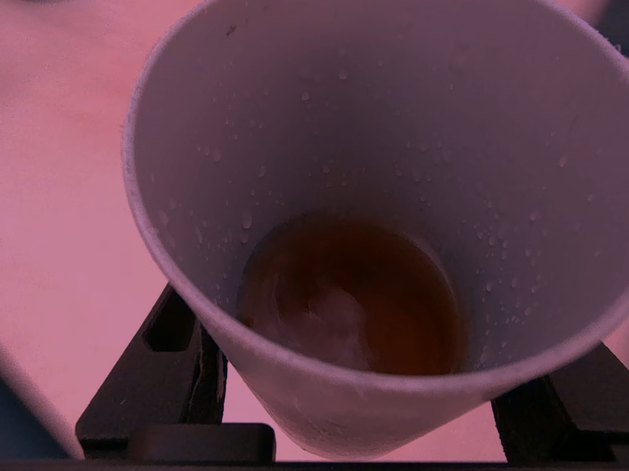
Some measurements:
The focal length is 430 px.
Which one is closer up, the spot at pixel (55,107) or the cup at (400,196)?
cup at (400,196)
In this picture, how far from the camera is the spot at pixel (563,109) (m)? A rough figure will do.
0.07
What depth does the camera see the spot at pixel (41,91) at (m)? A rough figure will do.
0.50
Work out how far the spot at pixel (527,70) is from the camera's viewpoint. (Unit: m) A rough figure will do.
0.07
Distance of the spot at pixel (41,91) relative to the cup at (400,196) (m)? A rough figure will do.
0.54
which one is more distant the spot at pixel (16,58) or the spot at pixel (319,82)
spot at pixel (16,58)
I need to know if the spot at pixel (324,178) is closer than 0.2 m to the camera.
Yes
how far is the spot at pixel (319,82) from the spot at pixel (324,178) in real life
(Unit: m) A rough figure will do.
0.03
